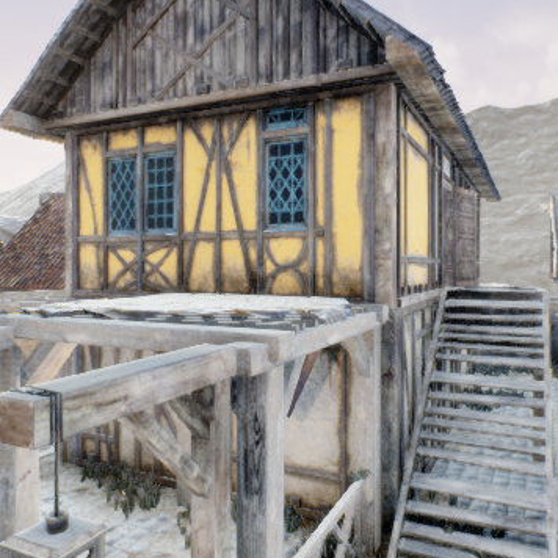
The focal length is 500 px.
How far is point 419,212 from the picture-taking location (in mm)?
7945

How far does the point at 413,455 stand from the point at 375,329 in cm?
200

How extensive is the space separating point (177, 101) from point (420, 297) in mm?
4783

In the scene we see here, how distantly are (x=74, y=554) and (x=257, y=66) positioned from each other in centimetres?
637

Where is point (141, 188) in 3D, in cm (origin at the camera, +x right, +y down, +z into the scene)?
(-221, -149, 823)

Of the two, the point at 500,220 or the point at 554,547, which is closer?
the point at 554,547

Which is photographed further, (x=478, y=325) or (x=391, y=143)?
(x=478, y=325)

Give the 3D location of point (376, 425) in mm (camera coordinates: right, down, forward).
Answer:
(1237, 1814, 6265)

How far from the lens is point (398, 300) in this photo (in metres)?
6.66

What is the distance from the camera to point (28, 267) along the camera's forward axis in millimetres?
14411

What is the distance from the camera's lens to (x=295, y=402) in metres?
6.84

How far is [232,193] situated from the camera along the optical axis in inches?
293

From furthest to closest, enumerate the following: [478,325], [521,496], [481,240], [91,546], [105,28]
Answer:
[481,240] > [478,325] > [105,28] > [521,496] > [91,546]

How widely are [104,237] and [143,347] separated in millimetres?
4945

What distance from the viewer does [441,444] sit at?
374 inches

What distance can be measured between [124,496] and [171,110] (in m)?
5.95

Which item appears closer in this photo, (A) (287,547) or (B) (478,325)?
(A) (287,547)

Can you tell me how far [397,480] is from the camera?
6529mm

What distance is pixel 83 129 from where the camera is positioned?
346 inches

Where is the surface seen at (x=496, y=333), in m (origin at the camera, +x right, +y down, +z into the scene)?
(3.61, 0.88, 8.18)

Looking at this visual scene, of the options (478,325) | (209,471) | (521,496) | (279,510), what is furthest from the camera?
(478,325)

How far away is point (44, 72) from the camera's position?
8131mm

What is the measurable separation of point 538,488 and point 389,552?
343 centimetres
